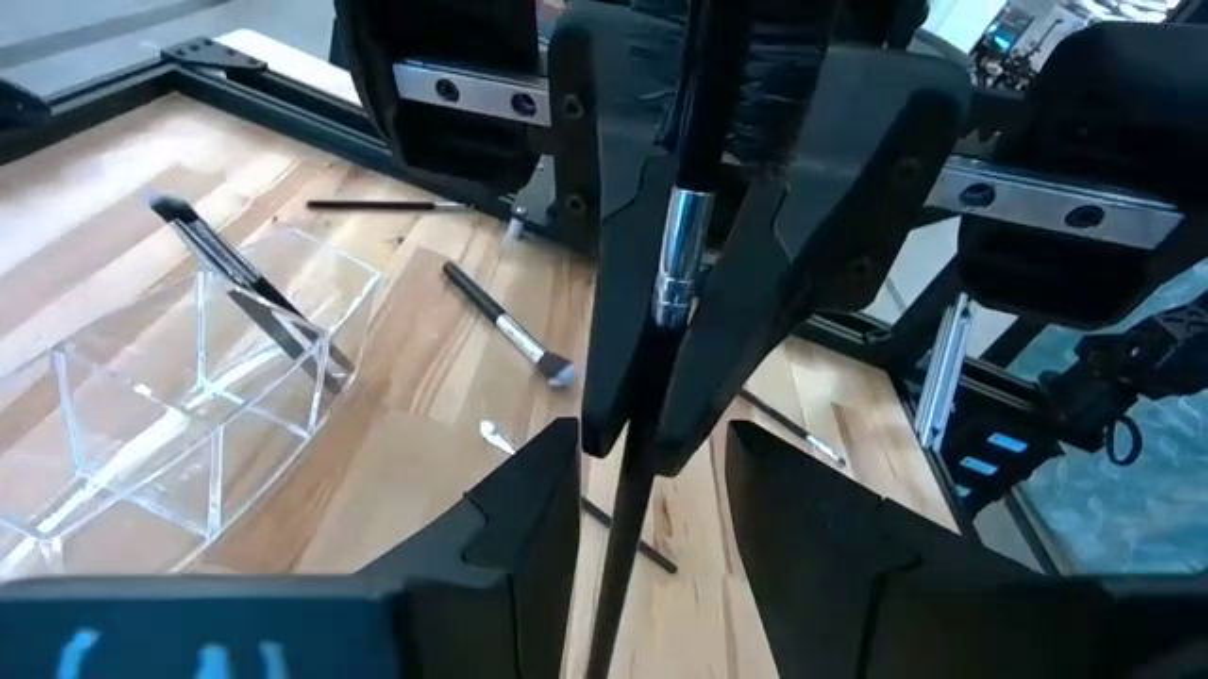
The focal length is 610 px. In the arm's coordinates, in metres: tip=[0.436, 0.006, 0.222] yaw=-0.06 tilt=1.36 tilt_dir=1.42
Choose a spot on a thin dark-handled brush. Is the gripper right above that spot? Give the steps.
Thin dark-handled brush: pixel (674, 264)
Spot straight below the gripper: (664, 452)
Offset right in the image ≈ -0.012 m
Offset up in the image ≈ 0.005 m
Image right, in the arm's axes = (cos(yaw), sin(yaw)) = (cos(-0.06), sin(-0.06)) = (0.998, -0.060)
Image up, in the arm's axes = (-sin(yaw), cos(yaw)) = (0.060, 0.998)
Move = offset right × image right + offset up × image up = -0.012 × (0.998, -0.060) + 0.005 × (0.060, 0.998) = (-0.012, 0.006) m
Goal = tip + move = (0.436, 0.006) + (-0.012, 0.006) = (0.424, 0.012) m
Length of the move = √((-0.012)² + 0.006²) = 0.013 m
Lined up (within 0.02 m)? 0.013 < 0.02, so yes
